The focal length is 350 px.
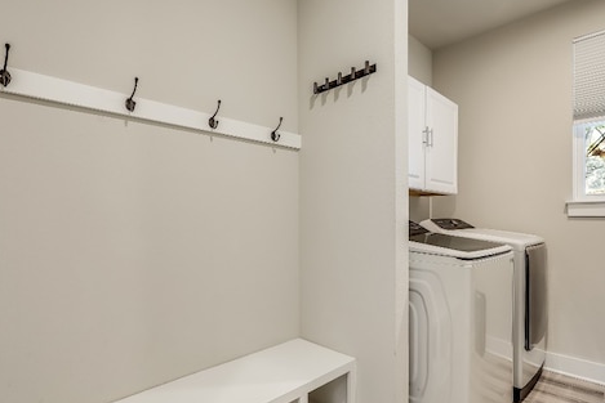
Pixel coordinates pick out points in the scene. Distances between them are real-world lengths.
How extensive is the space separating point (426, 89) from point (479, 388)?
1756 mm

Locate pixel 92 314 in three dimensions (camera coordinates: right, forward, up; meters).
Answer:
(-0.80, 1.27, -0.43)

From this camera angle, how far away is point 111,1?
1.40 meters

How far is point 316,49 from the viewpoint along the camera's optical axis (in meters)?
2.00

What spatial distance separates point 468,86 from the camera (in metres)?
3.19

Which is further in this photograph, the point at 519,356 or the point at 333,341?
the point at 519,356

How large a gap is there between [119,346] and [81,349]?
0.43ft

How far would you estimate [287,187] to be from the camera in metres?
1.98

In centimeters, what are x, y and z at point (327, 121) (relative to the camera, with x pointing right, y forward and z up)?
(13, 190, 42)

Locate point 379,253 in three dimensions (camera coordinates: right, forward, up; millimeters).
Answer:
(364, 1626, -247)

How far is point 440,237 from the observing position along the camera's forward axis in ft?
6.78

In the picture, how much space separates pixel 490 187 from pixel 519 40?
46.9 inches

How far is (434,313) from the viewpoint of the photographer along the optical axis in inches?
64.5

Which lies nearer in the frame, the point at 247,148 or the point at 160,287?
the point at 160,287

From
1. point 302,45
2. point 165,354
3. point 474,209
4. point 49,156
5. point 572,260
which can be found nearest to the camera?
point 49,156

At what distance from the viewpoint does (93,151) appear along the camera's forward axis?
4.30 ft

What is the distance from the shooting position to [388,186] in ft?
5.29

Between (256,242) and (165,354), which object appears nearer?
(165,354)

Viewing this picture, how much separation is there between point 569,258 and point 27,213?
3266 millimetres

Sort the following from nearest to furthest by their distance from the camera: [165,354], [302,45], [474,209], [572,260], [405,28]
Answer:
[165,354], [405,28], [302,45], [572,260], [474,209]

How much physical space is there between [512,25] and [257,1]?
226 centimetres

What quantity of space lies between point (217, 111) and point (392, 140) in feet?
2.69

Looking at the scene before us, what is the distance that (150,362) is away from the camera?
140 centimetres
